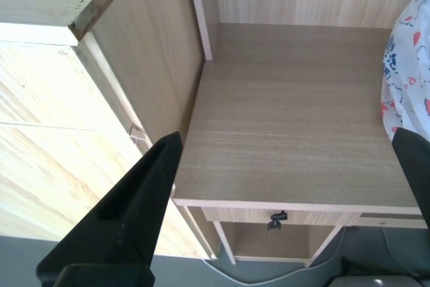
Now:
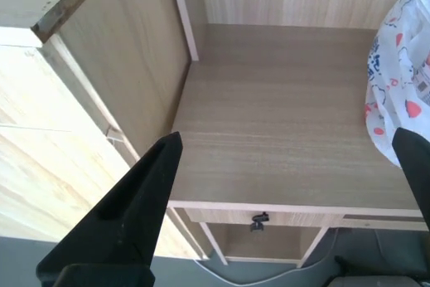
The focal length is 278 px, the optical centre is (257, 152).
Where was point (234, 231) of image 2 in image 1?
[245, 230]
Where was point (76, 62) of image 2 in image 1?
[106, 61]
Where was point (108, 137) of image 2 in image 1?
[131, 135]
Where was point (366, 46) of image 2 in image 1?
[380, 45]
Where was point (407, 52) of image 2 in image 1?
[425, 51]
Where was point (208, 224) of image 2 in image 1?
[222, 223]
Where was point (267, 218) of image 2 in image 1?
[285, 217]
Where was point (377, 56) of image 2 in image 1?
[393, 55]
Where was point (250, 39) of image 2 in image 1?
[263, 38]
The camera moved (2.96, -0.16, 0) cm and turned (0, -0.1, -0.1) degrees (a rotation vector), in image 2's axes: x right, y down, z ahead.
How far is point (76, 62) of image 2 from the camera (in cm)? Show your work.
Same point in image 1: (106, 61)
Lens distortion: small
With the camera's turn undone = (106, 61) rotated by (0, 0.1, 0.1) degrees = (107, 61)
Disparity in x = 107 − 76 = 31 px
Pixels from centre = 107 − 257 = -150 px
Depth = (focal length × move right − pixels from centre × move ahead) / disparity = (278 × 2.96 − (-150) × 0) / 31 = (822.88 − 0) / 31 = 822.88 / 31 = 26.5 cm
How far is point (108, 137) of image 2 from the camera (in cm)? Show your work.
Same point in image 1: (131, 135)
Lens distortion: small
With the camera's turn undone = (131, 135) rotated by (0, 0.1, 0.1) degrees = (132, 135)
Disparity in x = 132 − 108 = 24 px
Pixels from centre = 132 − 257 = -125 px
Depth = (focal length × move right − pixels from centre × move ahead) / disparity = (278 × 2.96 − (-125) × 0) / 24 = (822.88 − 0) / 24 = 822.88 / 24 = 34.3 cm
